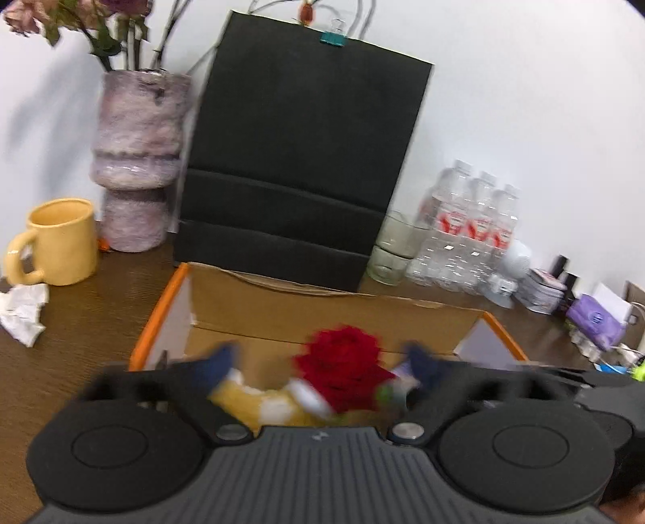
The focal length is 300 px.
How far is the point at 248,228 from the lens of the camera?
358mm

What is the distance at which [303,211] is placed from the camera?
1.175ft

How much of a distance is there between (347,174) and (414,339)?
205mm

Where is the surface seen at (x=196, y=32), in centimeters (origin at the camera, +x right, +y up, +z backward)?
(-18.4, 35.1, -31.2)

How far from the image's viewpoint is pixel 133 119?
26.3 centimetres

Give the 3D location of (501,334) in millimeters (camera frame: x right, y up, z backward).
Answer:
(199, -72, -284)

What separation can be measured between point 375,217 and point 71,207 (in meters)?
0.400

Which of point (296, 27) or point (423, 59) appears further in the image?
point (423, 59)

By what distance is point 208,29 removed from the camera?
313mm

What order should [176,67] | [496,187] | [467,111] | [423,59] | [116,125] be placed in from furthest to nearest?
[496,187], [467,111], [423,59], [176,67], [116,125]

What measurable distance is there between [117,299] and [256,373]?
0.177 metres

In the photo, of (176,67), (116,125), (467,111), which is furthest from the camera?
(467,111)

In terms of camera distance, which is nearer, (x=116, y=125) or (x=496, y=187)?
(x=116, y=125)

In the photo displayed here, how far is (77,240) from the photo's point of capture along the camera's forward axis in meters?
0.251

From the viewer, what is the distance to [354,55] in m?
0.283

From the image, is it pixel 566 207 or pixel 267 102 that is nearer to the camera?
pixel 267 102

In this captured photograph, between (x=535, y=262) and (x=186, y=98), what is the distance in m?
0.777

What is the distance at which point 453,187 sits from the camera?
44.9 cm

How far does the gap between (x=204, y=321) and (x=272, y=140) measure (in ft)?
0.685

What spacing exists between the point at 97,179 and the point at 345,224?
32.7 cm

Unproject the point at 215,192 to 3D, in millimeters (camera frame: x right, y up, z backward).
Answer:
(-124, 90, -332)

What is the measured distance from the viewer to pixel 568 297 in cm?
55.8

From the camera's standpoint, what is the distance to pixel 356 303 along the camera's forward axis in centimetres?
28.6
